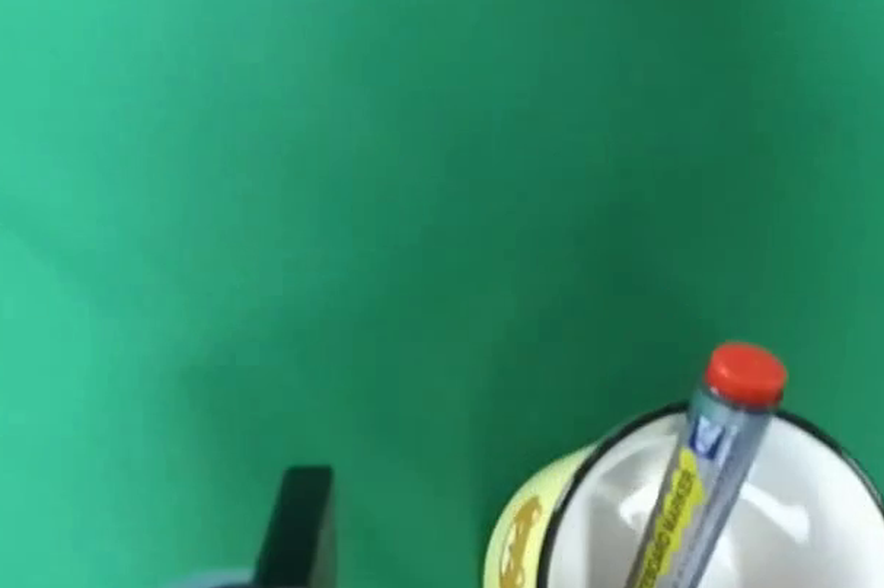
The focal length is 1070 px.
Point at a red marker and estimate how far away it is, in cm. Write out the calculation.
Pixel: (680, 530)
Endpoints: (652, 518), (716, 546)
Size in pixels = √((716 - 652)² + (546 - 518)²) = 70 px
Physical size ≈ 1.7 cm
Depth = focal length × physical size / size in pixels = 1070 × 1.7 / 70 = 26.0 cm
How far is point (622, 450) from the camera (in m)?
0.264
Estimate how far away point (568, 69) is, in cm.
36.2
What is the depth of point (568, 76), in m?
0.362
